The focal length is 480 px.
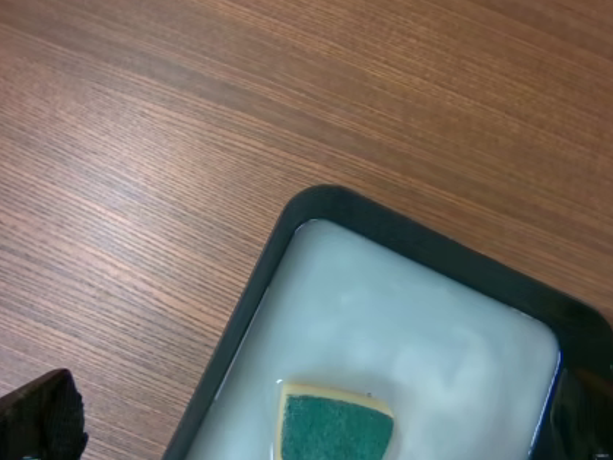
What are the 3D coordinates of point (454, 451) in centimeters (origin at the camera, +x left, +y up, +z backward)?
(-8.0, -12.0, -25.3)

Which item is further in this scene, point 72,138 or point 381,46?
point 381,46

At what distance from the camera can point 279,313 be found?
10.34 inches

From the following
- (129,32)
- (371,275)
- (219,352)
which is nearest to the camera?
(219,352)

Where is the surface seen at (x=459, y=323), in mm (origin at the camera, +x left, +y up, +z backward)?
(-88, -54, -269)

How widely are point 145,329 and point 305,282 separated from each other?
0.297 ft

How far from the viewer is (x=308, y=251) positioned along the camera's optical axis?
0.892ft

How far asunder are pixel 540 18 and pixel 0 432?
37.9 cm

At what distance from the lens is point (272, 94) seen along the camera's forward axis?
299 mm

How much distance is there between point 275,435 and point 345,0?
276mm

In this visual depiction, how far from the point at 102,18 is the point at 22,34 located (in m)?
0.049

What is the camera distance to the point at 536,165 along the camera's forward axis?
30.2 cm

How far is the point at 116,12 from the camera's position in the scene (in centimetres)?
30.4

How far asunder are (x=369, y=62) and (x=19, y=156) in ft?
0.725

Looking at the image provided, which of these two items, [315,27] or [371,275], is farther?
[315,27]

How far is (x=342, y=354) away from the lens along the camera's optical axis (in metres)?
0.261

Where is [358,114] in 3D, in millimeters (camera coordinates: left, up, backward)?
(-33, 73, -301)

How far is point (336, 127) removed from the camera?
0.297 metres

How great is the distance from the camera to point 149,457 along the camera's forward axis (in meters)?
0.244

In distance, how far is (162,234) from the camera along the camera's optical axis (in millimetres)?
272

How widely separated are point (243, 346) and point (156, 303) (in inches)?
2.10

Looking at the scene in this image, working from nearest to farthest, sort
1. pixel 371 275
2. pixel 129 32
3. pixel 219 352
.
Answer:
1. pixel 219 352
2. pixel 371 275
3. pixel 129 32
